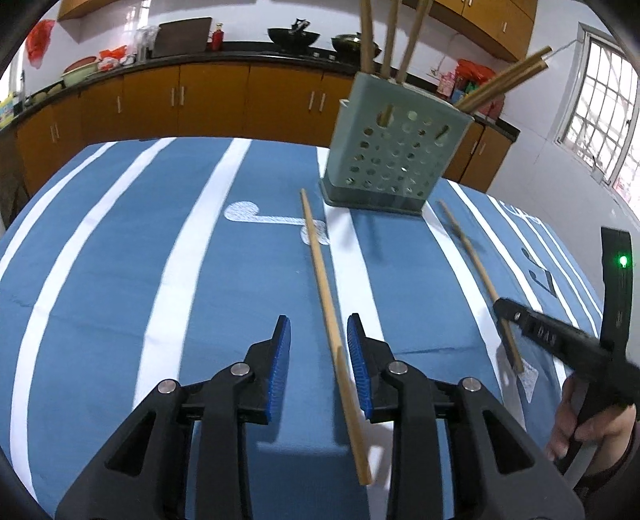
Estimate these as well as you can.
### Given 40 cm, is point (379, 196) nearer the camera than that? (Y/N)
Y

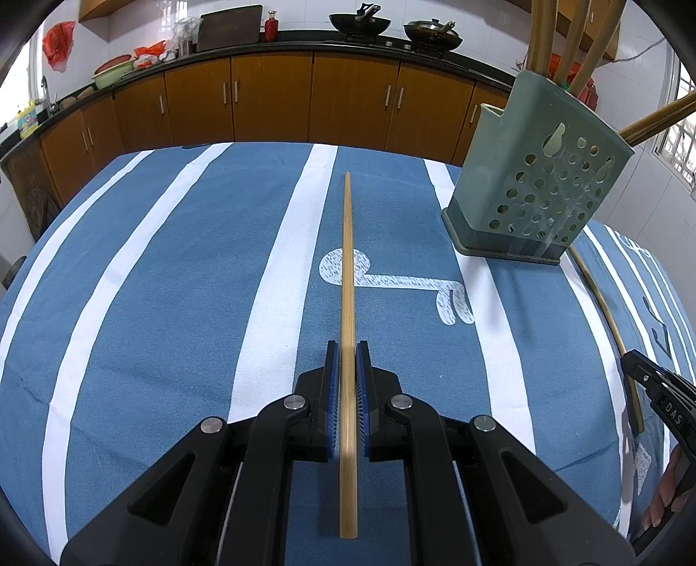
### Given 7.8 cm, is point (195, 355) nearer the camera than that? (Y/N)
N

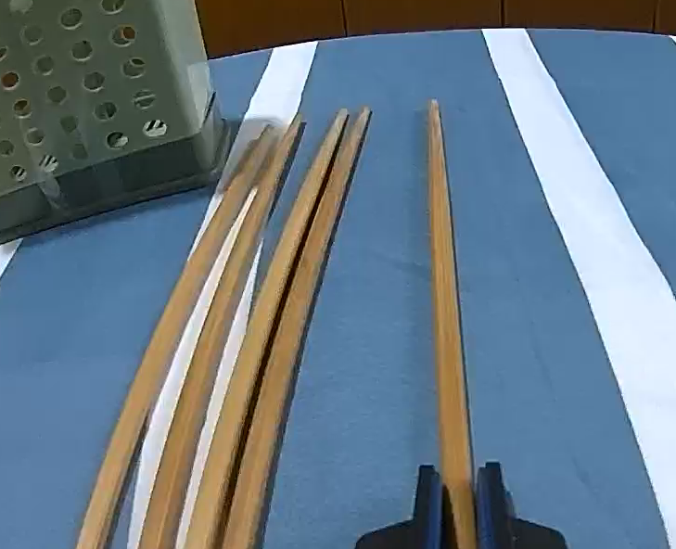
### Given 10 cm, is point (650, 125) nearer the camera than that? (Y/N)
N

